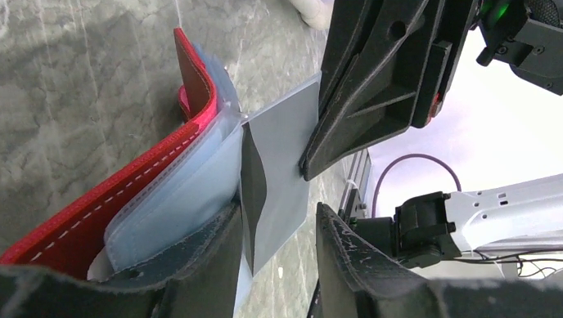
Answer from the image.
Input: Give me the depth of the spot at pixel (223,195).
Output: 0.128 m
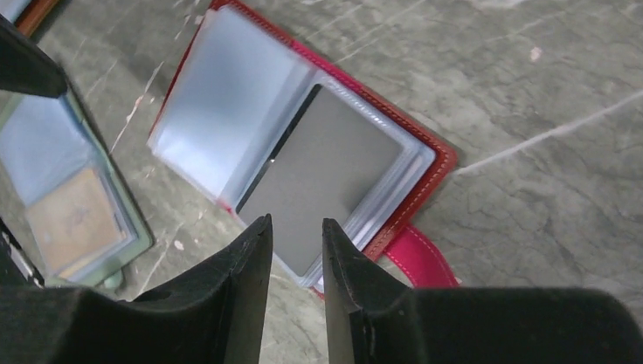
Input: Give me the depth of the spot at pixel (599,121).
Output: 0.157 m
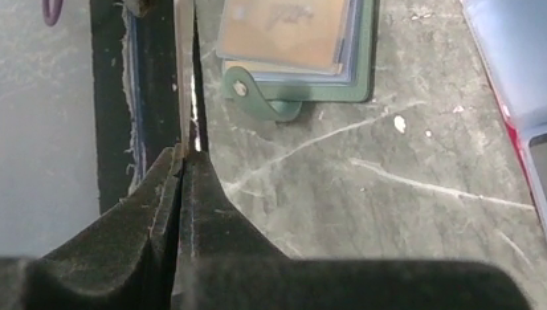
Input: Give me the depth of the spot at pixel (172,52).
Output: 0.400 m
